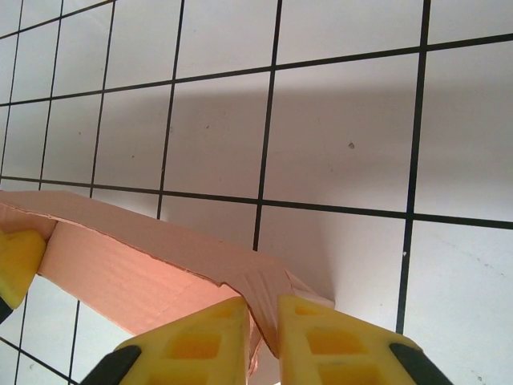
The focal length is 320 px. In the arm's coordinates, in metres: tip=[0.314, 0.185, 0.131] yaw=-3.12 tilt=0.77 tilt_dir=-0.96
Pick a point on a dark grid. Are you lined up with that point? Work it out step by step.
Dark grid: pixel (409, 216)
Going straight down, the gripper lands at: (353, 275)
Offset right in the image ≈ 0.035 m
Offset up in the image ≈ 0.034 m
Image right, in the arm's axes = (cos(yaw), sin(yaw)) = (cos(-3.12), sin(-3.12)) = (-1.000, -0.022)
Image up, in the arm's axes = (-sin(yaw), cos(yaw)) = (0.022, -1.000)
Move = offset right × image right + offset up × image up = 0.035 × (-1.000, -0.022) + 0.034 × (0.022, -1.000) = (-0.034, -0.035) m
Goal = tip + move = (0.314, 0.185) + (-0.034, -0.035) = (0.280, 0.150) m
Length of the move = √((-0.034)² + (-0.035)²) = 0.049 m
Lined up (within 0.02 m)? 0.049 ≥ 0.02, so no
